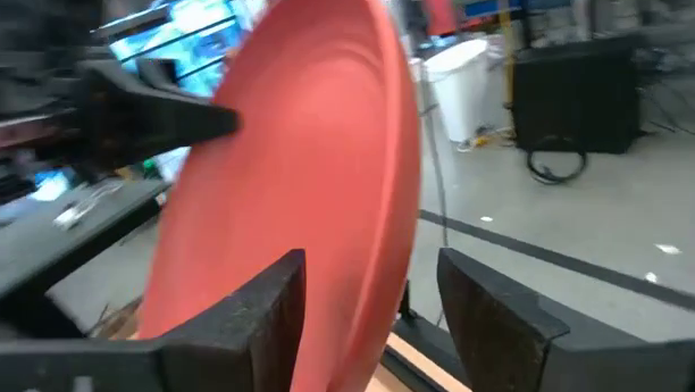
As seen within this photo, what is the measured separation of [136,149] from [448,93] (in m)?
2.647

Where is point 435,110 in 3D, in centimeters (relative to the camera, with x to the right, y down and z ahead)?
(84.1, -81.5, 355.8)

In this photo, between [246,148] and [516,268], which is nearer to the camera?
[246,148]

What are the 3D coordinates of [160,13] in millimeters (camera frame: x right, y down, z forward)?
(-2031, -1987, 3959)

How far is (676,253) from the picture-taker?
141.2 centimetres

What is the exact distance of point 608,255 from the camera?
1510mm

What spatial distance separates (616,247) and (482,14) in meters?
3.836

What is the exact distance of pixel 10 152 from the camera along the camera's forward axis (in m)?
0.159

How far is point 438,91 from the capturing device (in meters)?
2.663

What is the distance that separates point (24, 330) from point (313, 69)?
33.87 inches

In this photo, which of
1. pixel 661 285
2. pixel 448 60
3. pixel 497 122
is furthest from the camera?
pixel 497 122

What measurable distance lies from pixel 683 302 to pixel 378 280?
1.655 metres

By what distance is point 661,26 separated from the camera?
195.1cm

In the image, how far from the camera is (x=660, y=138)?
203.4 cm

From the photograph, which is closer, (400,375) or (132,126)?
(132,126)

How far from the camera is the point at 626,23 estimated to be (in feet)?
7.177

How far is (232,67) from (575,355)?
0.706ft

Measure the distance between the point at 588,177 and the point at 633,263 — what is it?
0.647 meters

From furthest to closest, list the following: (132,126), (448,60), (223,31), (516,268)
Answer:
(223,31), (448,60), (516,268), (132,126)

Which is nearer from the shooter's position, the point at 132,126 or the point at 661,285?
the point at 132,126

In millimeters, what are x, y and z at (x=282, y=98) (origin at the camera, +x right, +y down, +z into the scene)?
(-34, -51, 194)

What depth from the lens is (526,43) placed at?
290.0 cm

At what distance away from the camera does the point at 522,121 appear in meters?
2.186
